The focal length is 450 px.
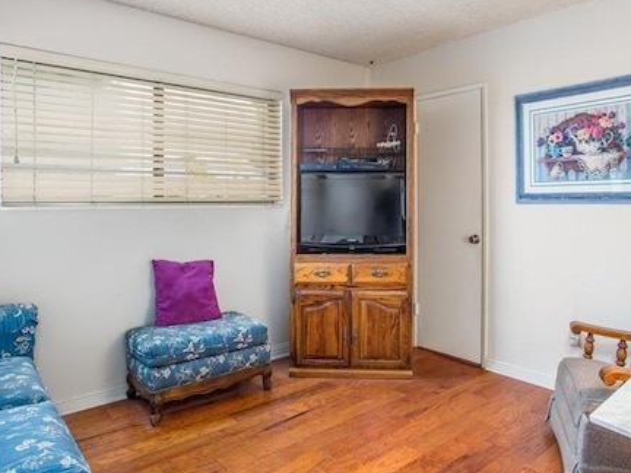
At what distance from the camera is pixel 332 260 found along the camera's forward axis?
10.7ft

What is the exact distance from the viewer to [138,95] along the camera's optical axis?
3054 mm

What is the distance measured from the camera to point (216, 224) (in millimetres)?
3395

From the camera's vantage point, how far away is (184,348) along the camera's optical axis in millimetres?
2752

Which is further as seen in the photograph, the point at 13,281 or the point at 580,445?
the point at 13,281

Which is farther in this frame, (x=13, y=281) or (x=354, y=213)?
(x=354, y=213)

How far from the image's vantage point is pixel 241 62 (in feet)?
11.3

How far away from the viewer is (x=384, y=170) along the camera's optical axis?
3.33 m

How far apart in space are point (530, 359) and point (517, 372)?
147mm

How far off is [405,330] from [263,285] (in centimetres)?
118

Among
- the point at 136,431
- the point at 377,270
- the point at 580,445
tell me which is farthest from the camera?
the point at 377,270

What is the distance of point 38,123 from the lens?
277 centimetres

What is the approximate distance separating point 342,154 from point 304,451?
2.20 meters

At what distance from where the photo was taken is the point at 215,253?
11.1 feet

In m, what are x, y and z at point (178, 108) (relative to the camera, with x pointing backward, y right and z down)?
(-3.21, -0.93, -0.89)

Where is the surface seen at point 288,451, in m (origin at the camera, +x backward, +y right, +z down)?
(-2.33, -0.12, 1.08)

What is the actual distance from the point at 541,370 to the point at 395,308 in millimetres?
1075

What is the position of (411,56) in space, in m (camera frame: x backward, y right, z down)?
(-3.82, 0.84, -1.58)

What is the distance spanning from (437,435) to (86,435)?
74.7 inches

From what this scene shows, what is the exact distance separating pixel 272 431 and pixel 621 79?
285 centimetres

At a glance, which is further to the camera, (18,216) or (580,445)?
(18,216)

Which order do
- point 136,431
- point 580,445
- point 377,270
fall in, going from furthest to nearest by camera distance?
point 377,270
point 136,431
point 580,445

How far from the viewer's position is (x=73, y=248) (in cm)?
289
